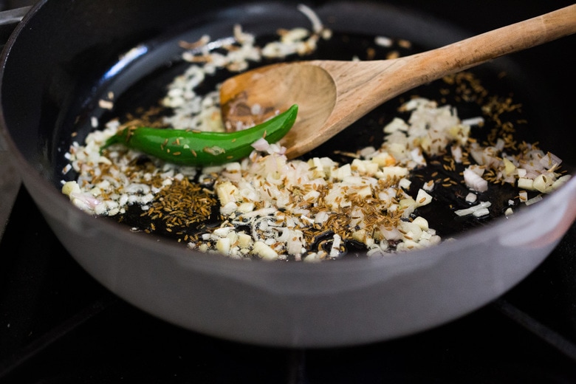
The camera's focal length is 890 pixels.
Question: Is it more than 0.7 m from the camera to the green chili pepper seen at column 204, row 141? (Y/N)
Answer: N

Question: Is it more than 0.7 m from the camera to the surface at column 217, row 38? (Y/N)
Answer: N

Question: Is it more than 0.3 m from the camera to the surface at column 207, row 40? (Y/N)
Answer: Y

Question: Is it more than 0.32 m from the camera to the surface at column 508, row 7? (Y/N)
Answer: Y

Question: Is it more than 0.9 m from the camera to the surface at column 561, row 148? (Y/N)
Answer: N

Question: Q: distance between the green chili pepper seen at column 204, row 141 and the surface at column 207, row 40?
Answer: ~0.095 m

